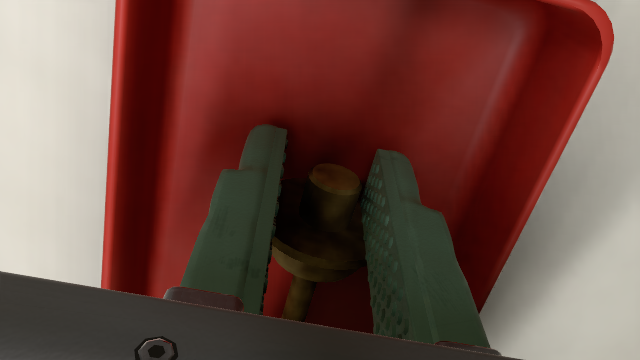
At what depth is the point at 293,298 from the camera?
0.164 metres

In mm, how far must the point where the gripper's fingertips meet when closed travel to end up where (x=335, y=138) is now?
13

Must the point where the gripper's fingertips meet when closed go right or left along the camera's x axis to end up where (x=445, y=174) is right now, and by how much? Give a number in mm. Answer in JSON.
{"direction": "right", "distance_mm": 40}

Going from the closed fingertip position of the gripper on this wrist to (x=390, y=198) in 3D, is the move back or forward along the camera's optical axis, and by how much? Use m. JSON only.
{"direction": "back", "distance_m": 0.028}

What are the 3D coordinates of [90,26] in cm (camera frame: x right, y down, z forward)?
(-7.0, -4.7, 15.2)

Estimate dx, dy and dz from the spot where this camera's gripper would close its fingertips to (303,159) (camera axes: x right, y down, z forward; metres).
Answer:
(-0.007, -0.003, 0.012)

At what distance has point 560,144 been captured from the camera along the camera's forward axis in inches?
4.77

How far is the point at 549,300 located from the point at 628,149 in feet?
0.212

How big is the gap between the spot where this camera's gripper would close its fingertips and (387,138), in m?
0.023

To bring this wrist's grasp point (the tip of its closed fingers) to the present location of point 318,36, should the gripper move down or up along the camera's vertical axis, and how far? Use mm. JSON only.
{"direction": "up", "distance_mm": 38}

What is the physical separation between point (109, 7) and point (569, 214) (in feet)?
0.541

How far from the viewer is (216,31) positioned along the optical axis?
14.7cm

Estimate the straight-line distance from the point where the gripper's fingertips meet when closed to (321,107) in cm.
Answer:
1.9

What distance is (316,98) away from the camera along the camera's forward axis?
0.510 ft

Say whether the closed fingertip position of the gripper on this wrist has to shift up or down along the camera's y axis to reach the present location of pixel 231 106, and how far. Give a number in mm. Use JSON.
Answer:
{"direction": "up", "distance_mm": 19}

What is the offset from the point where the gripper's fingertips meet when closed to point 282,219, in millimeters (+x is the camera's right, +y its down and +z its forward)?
(-12, 15, -9)

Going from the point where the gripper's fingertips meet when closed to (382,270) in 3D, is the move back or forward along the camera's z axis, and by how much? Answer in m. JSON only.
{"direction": "back", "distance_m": 0.039}

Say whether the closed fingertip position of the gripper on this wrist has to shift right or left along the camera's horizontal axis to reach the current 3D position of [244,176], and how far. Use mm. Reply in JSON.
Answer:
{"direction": "left", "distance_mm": 19}

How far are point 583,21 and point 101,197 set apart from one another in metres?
0.159

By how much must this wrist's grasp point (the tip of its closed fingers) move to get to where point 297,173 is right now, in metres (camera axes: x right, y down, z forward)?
(-0.009, 0.002, 0.015)
